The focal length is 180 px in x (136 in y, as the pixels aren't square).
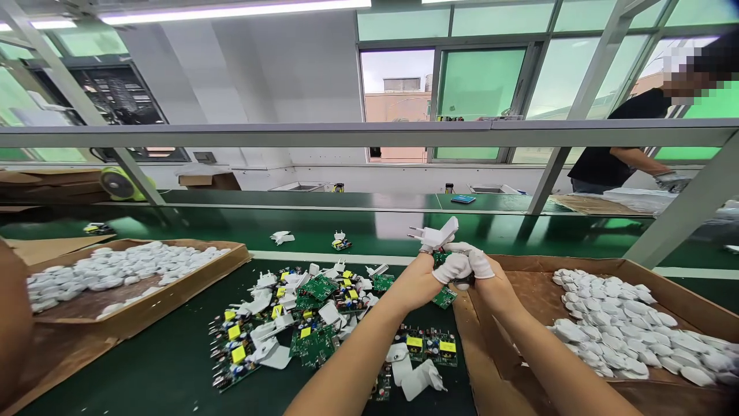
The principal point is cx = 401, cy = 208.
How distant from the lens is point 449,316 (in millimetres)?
340

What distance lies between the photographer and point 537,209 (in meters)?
0.87

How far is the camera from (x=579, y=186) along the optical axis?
1.40m

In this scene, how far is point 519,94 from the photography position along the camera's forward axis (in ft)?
6.17

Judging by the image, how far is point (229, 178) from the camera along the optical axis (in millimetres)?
2623

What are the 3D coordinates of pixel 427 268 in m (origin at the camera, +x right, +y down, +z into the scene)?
(0.028, 0.087, 0.197)

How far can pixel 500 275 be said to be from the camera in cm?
19.5

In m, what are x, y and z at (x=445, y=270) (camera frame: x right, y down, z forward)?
(0.044, 0.081, 0.178)

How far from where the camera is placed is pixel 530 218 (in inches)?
35.30

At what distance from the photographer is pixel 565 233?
155.3 cm

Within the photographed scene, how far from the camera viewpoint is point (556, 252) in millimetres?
1862

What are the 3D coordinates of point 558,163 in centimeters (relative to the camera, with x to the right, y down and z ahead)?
(64.4, -24.3, 73.9)
